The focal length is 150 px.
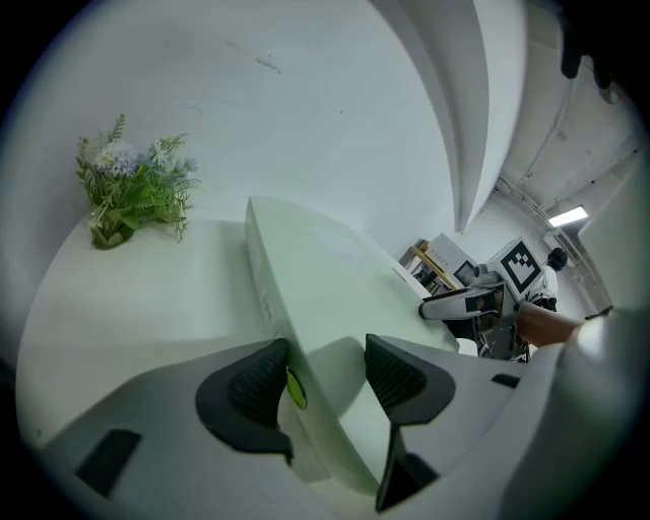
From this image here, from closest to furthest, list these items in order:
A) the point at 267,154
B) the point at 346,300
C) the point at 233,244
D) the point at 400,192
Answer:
the point at 346,300 → the point at 233,244 → the point at 267,154 → the point at 400,192

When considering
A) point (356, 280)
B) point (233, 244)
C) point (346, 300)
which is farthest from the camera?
point (233, 244)

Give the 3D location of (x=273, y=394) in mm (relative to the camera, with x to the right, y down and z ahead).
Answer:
(-36, 90, 80)

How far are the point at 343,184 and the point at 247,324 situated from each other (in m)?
0.415

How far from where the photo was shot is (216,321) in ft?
0.401

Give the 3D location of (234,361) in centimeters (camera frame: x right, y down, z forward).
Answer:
(-5.0, 5.4, 6.6)

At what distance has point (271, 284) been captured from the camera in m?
0.121

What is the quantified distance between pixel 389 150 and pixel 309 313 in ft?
1.748

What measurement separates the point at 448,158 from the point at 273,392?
3.693ft

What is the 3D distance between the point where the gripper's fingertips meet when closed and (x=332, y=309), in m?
0.018

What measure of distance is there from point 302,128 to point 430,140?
567 millimetres

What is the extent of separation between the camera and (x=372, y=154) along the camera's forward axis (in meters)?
0.383

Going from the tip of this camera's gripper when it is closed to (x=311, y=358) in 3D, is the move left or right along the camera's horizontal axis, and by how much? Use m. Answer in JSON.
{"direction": "left", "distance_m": 0.019}

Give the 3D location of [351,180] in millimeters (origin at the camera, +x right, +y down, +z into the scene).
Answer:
(73, -239, 414)

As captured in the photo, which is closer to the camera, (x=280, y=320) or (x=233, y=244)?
(x=280, y=320)

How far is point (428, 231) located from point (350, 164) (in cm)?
131.9

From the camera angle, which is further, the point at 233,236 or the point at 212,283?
the point at 233,236

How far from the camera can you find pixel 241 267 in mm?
190

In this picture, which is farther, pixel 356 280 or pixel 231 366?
pixel 356 280

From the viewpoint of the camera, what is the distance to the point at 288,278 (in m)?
0.123

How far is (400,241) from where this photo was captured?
3.382ft

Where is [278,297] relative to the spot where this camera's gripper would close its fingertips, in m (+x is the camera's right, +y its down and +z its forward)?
(-0.045, -0.026, 0.003)

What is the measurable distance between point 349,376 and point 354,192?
0.479 meters

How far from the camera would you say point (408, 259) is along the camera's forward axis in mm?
1561

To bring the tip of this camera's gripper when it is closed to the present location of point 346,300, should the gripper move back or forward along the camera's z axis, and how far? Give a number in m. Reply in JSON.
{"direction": "forward", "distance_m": 0.024}

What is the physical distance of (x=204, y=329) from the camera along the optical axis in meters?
0.110

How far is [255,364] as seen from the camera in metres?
0.068
